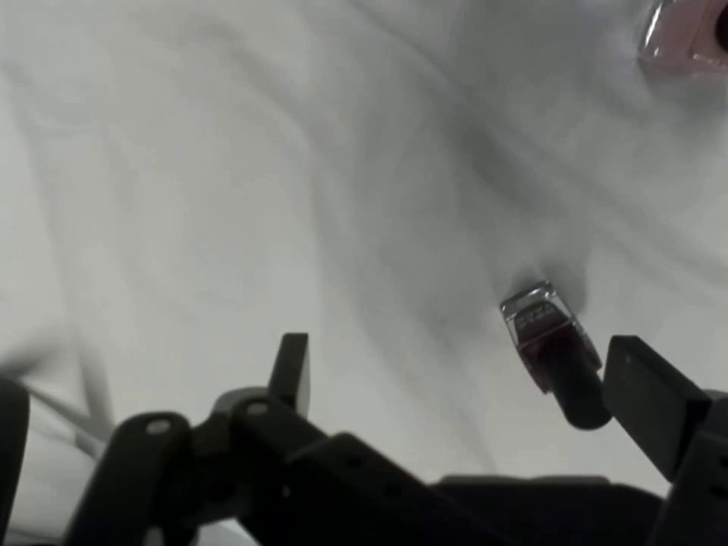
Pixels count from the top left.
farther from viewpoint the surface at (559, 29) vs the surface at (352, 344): the surface at (352, 344)
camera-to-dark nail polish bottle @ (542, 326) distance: 0.23 metres
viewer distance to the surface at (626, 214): 0.25 metres
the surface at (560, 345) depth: 0.22 metres
